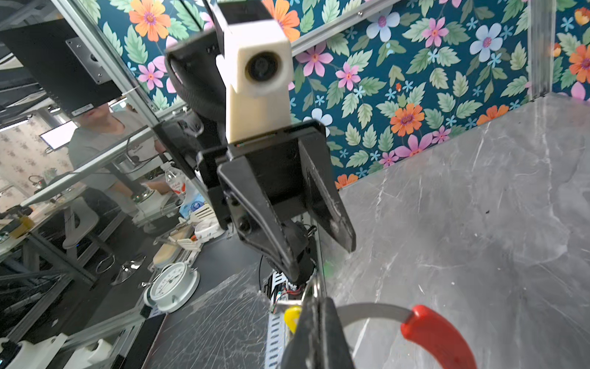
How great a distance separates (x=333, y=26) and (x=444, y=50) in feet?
1.036

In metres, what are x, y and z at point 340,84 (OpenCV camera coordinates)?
(0.130, -0.265, 0.673)

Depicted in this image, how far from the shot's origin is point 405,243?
19.73 inches

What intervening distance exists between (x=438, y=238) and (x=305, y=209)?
38.3cm

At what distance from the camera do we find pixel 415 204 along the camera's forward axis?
0.561m

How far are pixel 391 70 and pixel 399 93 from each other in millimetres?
68

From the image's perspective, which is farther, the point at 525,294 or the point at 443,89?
the point at 443,89

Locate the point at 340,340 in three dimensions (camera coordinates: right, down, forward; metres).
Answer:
(0.014, 0.042, 0.073)

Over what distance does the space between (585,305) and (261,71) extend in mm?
477

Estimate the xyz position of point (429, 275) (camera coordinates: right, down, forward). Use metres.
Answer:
(0.240, 0.151, 0.430)

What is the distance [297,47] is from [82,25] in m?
0.475

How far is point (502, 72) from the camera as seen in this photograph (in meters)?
0.647

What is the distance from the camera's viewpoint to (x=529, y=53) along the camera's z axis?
617mm

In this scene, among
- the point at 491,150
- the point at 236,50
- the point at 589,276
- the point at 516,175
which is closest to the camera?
the point at 236,50

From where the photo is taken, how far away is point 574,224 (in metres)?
0.366

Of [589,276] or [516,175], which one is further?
[516,175]

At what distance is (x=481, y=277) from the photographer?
38.5cm

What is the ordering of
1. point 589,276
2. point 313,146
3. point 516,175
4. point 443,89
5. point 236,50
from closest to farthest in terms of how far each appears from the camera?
point 236,50, point 313,146, point 589,276, point 516,175, point 443,89

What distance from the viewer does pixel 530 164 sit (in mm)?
482

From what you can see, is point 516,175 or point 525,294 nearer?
point 525,294

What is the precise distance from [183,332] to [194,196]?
402 millimetres

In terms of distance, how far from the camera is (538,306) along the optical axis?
323 mm

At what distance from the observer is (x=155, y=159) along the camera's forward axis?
851mm
